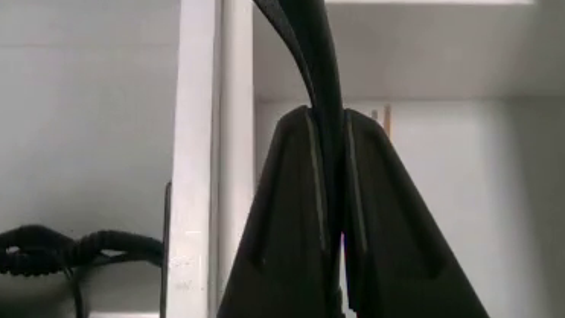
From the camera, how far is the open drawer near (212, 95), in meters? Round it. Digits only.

0.25

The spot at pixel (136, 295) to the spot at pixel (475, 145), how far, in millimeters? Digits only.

371

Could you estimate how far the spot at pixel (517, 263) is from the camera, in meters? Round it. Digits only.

0.36

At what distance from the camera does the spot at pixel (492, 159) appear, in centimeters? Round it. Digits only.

39

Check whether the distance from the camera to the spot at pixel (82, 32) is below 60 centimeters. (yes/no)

No.

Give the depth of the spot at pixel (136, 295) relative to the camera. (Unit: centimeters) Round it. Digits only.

53

